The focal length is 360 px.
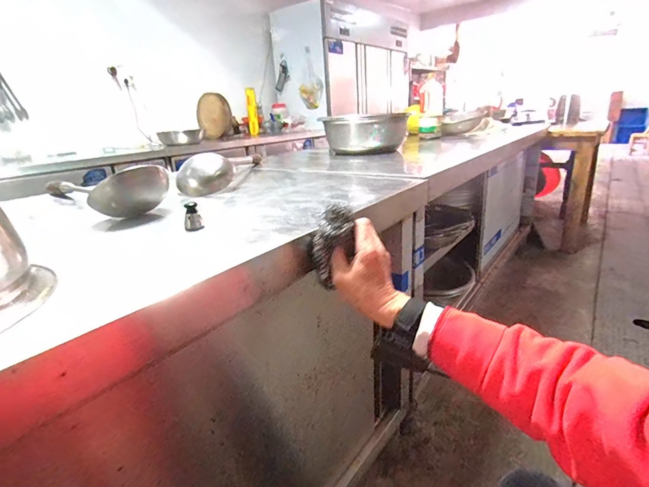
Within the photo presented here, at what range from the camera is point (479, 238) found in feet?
4.72

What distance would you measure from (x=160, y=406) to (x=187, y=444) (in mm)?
109

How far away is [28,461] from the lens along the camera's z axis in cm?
65.4

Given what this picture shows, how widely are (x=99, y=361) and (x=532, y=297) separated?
1810 mm

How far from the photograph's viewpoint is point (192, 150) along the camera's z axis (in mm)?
2450

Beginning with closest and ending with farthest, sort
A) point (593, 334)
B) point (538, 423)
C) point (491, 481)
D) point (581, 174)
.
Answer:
point (538, 423) < point (491, 481) < point (593, 334) < point (581, 174)

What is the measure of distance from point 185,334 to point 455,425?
821 millimetres

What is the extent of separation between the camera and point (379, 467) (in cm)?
97.5

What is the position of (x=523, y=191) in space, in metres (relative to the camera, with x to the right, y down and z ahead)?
(1.177, -0.305, 2.145)

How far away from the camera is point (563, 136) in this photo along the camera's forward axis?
2.04 metres

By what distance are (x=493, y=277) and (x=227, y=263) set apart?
1681 mm

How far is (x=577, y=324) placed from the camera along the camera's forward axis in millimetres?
1575

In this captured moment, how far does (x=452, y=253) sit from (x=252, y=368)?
0.90m

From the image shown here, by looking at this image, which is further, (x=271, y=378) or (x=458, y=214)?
(x=458, y=214)

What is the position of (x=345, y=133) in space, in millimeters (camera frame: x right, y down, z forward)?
(72, -381, 1250)

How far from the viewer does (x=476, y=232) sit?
1.41 m

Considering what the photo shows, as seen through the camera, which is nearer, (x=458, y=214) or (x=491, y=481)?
(x=491, y=481)

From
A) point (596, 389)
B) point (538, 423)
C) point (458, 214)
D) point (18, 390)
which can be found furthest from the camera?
point (458, 214)

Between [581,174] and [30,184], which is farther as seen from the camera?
[581,174]

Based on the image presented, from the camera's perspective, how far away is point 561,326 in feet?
5.19

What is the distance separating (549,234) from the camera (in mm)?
2260

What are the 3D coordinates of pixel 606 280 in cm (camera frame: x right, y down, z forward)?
(147.9, 19.5, 189.9)

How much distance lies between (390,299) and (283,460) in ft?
2.26
